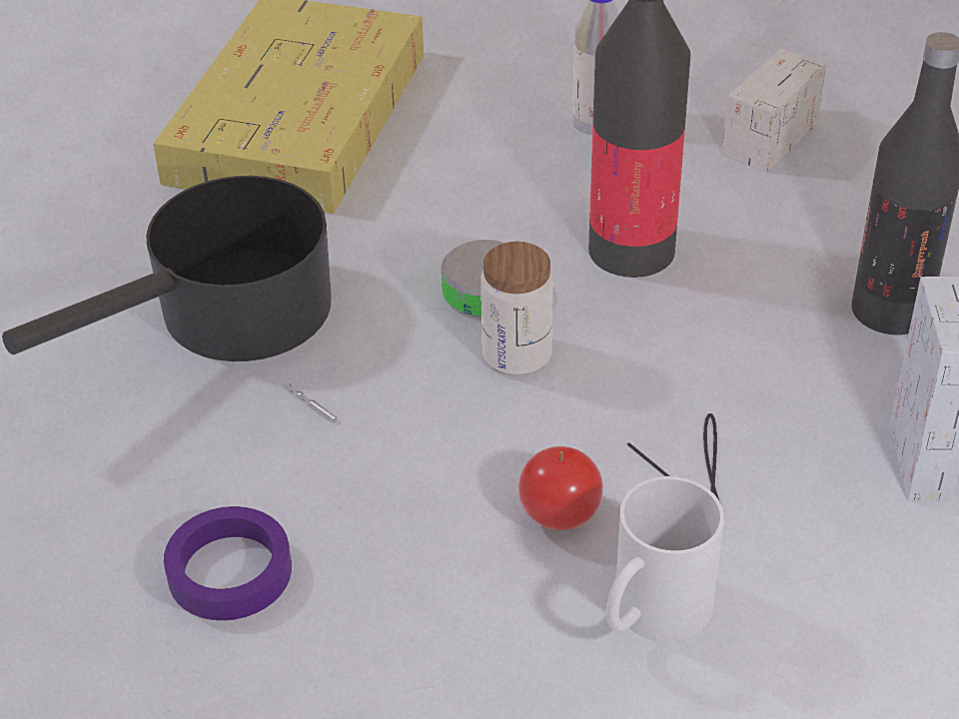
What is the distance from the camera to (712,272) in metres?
1.662

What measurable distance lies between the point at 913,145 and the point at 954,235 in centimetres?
27.0

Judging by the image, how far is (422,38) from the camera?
1940mm

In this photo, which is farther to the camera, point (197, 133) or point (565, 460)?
point (197, 133)

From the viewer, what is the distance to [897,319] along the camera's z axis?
1575 millimetres

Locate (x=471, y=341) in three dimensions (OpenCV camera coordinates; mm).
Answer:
(-8, -18, 1593)

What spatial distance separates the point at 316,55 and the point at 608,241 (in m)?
0.446

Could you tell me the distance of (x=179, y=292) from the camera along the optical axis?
1.534 metres

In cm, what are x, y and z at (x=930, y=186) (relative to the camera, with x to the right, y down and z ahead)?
(39.8, -15.3, 146.8)

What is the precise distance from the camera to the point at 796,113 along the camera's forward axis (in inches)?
70.14

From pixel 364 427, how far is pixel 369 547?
14.3 cm

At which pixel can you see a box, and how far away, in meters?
(773, 110), 1.732 meters

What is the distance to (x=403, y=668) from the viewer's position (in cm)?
131.1

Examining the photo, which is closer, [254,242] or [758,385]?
[758,385]

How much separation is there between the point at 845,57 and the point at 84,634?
3.672 feet

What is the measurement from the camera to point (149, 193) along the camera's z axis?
1775 millimetres

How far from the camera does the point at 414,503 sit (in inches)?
56.68
